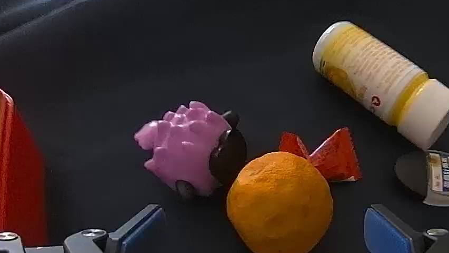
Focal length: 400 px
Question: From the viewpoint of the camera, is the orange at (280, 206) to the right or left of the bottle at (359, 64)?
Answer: left

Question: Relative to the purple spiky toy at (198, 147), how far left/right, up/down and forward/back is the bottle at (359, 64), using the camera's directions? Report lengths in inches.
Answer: right 3.9 in / up 2.1 in / forward 2.2 in

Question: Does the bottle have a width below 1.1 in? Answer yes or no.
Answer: no

